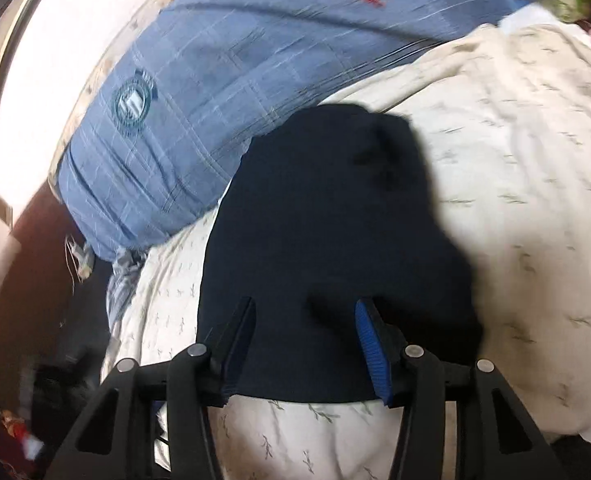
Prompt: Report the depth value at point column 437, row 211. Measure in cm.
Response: 18.8

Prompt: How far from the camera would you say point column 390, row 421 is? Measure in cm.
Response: 13.4

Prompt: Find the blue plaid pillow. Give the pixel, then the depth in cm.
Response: column 210, row 91, 40.5cm

